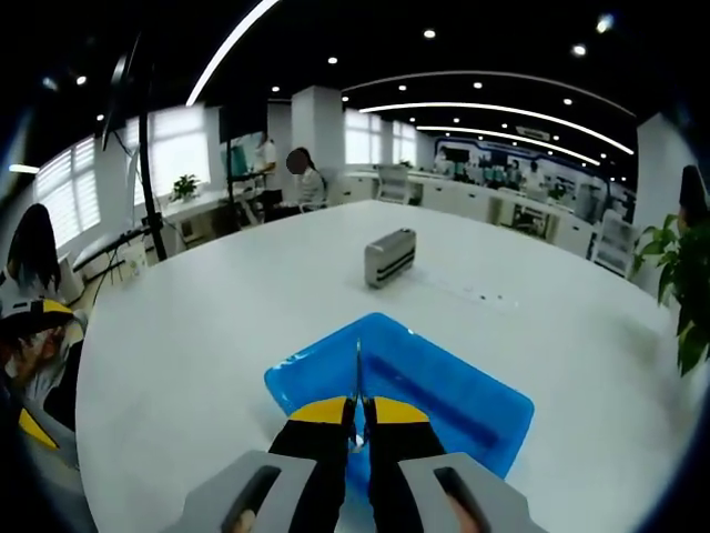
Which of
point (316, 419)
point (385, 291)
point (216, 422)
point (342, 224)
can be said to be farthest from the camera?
point (342, 224)

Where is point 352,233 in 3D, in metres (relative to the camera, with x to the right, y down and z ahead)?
(-0.015, -0.128, 0.593)

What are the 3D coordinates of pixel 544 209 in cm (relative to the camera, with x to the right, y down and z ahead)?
(201.4, -80.6, 184.2)

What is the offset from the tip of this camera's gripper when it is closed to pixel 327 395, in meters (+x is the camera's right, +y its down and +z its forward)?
(-0.031, 0.038, 0.065)

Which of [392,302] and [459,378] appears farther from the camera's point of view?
[392,302]

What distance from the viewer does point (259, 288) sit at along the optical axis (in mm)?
359

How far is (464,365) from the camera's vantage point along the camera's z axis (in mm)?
159

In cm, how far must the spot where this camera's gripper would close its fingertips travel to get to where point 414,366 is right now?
8.3

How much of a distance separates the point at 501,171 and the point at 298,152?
14.954 feet

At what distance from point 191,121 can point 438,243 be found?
4371 mm

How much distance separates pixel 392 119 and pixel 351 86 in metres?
2.187

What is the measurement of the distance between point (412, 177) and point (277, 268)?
8.966 feet

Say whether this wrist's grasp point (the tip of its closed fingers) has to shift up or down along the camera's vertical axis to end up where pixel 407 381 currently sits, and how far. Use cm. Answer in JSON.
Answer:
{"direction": "down", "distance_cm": 2.9}

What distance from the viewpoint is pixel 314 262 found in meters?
0.441

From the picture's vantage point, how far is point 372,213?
80.1 cm

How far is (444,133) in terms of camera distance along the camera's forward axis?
487.2cm

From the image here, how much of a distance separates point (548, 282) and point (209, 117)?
467.4 centimetres

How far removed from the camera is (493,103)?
9.322 feet

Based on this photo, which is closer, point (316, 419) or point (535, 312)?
point (316, 419)

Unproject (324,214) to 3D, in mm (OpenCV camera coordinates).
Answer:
(-118, -241, 788)

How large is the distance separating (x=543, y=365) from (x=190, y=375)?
405mm

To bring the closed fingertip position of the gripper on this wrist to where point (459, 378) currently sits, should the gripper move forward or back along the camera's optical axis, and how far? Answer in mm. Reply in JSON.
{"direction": "forward", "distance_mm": 36}

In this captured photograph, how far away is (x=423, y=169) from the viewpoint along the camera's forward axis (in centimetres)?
550.1

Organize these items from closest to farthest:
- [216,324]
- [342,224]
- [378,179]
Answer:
[216,324] → [342,224] → [378,179]

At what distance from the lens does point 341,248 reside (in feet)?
1.652

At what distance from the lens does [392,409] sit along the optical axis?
0.294 feet

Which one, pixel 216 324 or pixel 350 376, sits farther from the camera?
pixel 216 324
